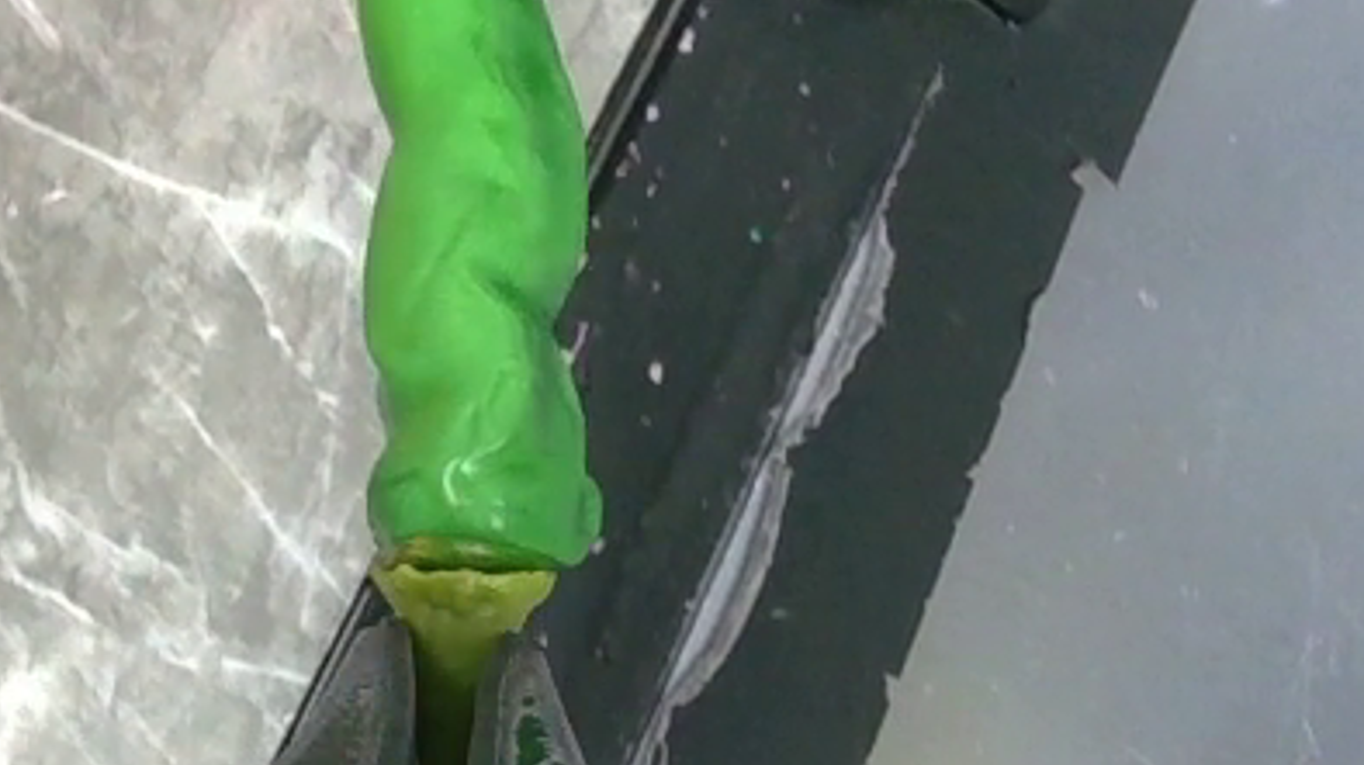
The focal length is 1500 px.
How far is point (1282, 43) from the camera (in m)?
0.419
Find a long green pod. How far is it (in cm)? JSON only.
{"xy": [486, 503], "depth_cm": 14.4}
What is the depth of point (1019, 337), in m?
0.373
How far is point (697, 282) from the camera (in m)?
0.342
